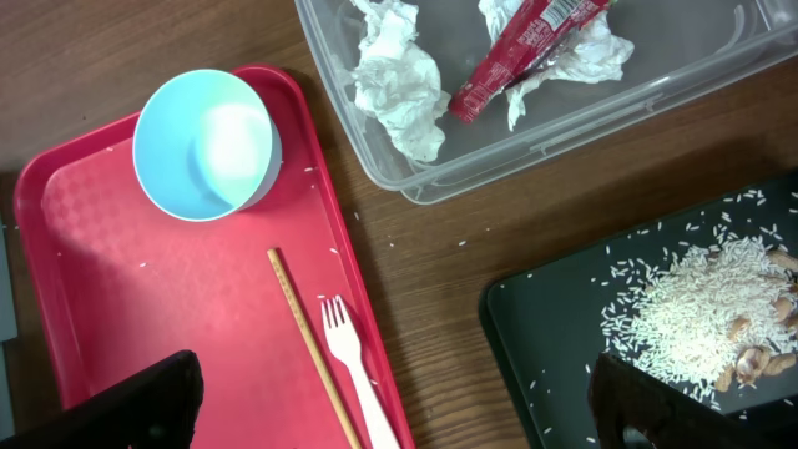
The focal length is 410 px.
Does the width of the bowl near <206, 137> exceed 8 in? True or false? False
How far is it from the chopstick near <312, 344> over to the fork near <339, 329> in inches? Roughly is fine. Estimated: 1 in.
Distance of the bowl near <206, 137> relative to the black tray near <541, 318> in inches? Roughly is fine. Best guess: 13 in.
